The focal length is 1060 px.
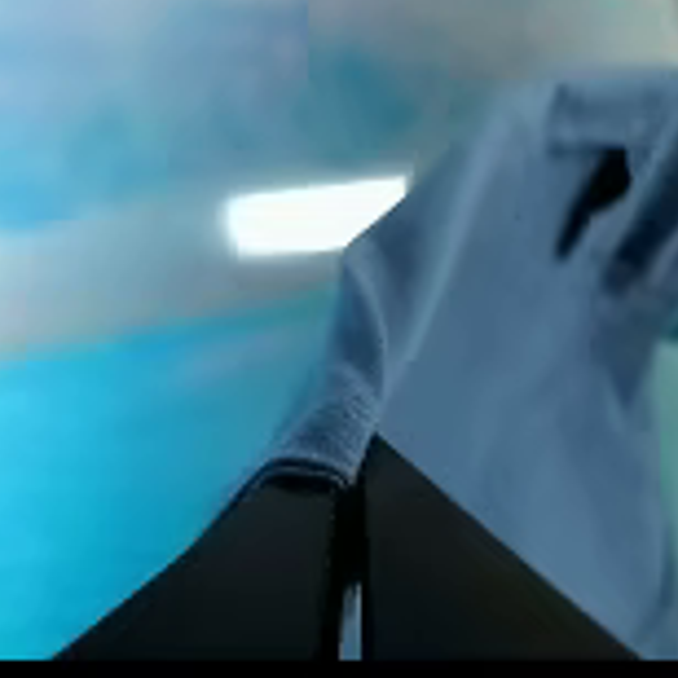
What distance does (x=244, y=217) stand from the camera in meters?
0.52

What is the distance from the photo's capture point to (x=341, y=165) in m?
0.58

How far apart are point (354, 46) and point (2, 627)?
0.38 meters

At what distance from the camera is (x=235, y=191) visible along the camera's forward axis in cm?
51.5

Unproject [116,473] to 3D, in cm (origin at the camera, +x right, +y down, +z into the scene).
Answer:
(-8.9, 5.4, 42.7)

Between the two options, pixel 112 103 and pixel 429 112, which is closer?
pixel 112 103

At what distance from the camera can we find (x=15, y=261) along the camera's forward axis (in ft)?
1.35

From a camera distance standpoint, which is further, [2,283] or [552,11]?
[552,11]

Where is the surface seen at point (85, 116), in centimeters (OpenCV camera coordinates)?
(-10.9, -9.6, 45.5)

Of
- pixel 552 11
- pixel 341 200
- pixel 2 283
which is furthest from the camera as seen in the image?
pixel 552 11

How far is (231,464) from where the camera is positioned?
0.47 m

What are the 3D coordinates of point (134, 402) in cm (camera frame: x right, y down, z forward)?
(-8.5, 2.6, 44.0)

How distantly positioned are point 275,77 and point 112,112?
117 mm

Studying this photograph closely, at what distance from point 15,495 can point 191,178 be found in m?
0.18

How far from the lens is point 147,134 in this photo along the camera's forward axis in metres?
0.48

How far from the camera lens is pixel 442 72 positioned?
0.68 meters

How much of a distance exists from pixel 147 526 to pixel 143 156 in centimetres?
16.4

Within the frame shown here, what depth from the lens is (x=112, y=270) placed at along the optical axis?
448 mm

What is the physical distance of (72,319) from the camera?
42.7cm

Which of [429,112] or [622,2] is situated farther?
[622,2]

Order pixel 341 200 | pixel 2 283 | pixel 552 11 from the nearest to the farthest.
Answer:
pixel 2 283 < pixel 341 200 < pixel 552 11

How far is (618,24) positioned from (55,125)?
0.62 metres

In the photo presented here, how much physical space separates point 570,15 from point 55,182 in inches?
21.55
